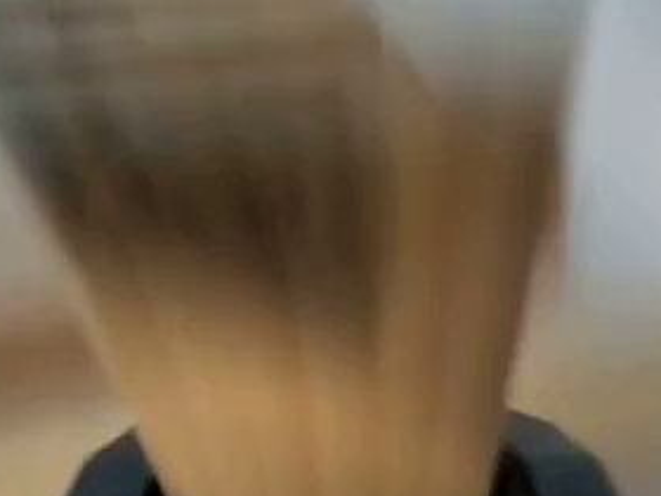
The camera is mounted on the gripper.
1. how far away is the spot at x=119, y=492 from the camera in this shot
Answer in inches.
Roughly 2.6 in
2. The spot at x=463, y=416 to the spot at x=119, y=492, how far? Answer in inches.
Roughly 1.3 in
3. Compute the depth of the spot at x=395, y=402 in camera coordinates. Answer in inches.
Roughly 2.2 in
